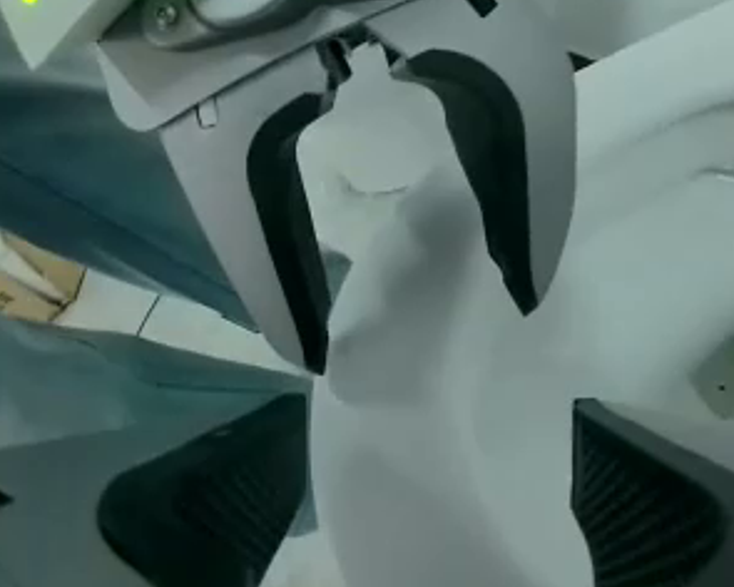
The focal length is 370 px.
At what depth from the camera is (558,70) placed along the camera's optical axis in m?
0.09

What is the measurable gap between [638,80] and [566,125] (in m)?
0.15

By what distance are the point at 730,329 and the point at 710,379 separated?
0.06m

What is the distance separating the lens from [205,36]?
0.09 metres

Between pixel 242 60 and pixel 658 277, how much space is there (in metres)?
0.33

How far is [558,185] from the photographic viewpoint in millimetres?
102

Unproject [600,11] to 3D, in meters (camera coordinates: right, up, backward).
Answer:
(0.536, 0.657, -0.611)

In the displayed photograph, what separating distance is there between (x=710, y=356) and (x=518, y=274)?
1.086 ft

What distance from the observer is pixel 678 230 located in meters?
0.25

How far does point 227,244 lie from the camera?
0.12 metres

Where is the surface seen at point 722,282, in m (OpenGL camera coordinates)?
(0.319, -0.006, -0.252)

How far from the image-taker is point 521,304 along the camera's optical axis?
0.399 ft

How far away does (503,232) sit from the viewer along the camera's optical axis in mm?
115

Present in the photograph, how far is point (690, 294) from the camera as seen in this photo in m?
0.26

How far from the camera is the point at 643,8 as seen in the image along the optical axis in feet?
1.63

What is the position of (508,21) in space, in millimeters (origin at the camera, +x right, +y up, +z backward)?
(38, 77, -84)

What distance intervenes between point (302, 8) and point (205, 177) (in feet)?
0.18

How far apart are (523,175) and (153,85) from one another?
0.12m
